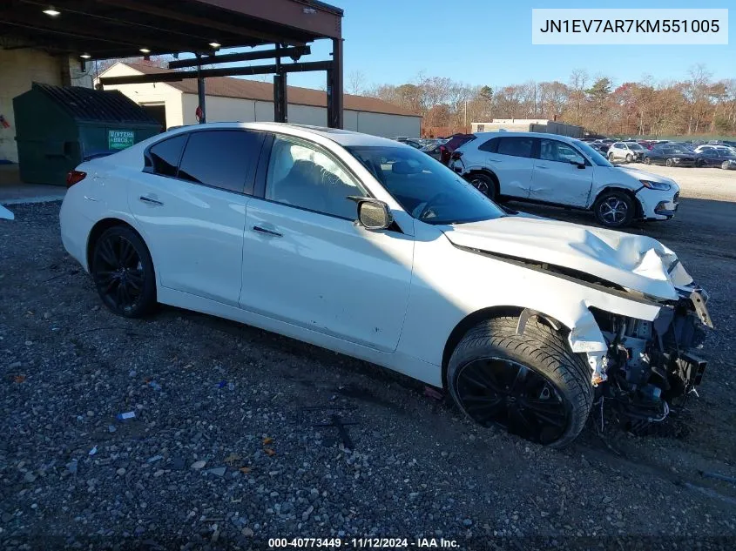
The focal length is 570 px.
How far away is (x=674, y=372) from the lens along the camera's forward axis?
3.05m

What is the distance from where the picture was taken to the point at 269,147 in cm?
394

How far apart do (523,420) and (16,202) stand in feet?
31.8

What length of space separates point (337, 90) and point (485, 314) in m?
9.33

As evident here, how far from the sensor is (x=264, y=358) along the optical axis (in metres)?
4.07

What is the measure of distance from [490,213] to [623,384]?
57.6 inches

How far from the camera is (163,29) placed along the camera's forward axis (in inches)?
476

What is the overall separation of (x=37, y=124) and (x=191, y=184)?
31.1 feet

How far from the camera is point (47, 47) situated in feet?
49.0

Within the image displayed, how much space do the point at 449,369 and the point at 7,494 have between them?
2226mm

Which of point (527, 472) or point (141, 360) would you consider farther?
point (141, 360)

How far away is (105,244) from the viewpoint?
4555 millimetres

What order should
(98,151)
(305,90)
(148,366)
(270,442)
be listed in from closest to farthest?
(270,442), (148,366), (98,151), (305,90)

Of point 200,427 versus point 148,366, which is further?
point 148,366

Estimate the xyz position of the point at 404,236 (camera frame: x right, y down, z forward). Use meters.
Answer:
(0.21, -0.23, 3.30)

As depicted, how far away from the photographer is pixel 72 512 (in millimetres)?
2484

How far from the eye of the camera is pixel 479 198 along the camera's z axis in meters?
4.23

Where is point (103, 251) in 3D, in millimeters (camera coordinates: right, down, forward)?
(-2140, -197, 4586)

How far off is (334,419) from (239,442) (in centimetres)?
57

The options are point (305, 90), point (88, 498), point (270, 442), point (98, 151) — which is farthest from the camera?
point (305, 90)

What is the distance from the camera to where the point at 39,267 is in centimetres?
590

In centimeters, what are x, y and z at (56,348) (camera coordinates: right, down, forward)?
(-224, 53, 407)

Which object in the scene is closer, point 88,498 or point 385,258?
point 88,498
